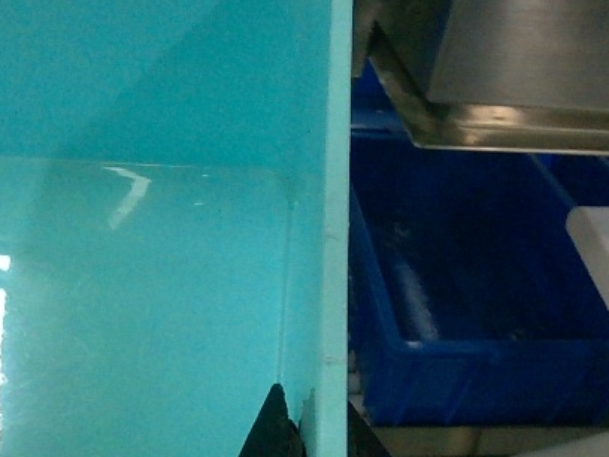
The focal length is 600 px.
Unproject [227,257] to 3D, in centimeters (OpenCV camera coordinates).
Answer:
(-2.5, 1.0, 19.8)

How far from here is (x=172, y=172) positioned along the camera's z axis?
21.2 cm

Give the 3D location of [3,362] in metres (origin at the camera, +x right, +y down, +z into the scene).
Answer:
(-0.092, 0.041, 0.175)

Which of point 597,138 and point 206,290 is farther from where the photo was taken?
point 597,138

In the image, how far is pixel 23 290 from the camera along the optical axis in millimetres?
187

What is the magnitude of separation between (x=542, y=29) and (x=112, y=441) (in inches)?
11.27

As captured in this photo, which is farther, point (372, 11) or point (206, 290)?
point (372, 11)

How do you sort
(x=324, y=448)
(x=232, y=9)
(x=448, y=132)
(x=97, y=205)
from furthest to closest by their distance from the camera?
(x=448, y=132) → (x=97, y=205) → (x=232, y=9) → (x=324, y=448)

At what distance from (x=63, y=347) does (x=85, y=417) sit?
0.024 m

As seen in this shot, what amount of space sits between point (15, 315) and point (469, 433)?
72.0 cm

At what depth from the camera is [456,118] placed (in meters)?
0.361

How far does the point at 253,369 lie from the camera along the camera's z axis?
180mm

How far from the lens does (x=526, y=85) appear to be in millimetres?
342

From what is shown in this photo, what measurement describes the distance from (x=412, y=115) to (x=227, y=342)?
9.35 inches

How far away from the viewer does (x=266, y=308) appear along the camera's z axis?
0.190 meters

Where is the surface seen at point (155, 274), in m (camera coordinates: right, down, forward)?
(-0.048, 0.015, 0.193)

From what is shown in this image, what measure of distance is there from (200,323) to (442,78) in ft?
0.720

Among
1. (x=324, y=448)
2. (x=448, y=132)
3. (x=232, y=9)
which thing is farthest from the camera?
(x=448, y=132)

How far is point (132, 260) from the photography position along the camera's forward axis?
7.66 inches

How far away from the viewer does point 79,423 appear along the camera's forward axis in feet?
0.551

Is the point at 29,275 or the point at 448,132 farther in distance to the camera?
the point at 448,132

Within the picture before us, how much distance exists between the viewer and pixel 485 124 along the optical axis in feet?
1.187
